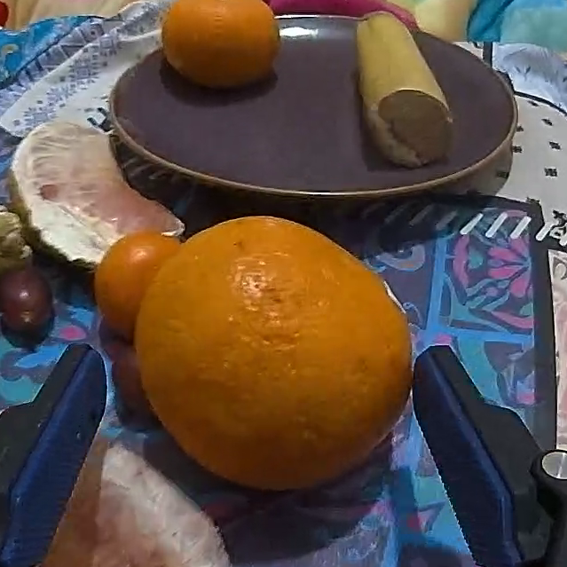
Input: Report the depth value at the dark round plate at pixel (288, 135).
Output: The camera is 248 mm from the dark round plate at pixel (288, 135).
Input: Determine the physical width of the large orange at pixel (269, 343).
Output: Looks like 61 mm.
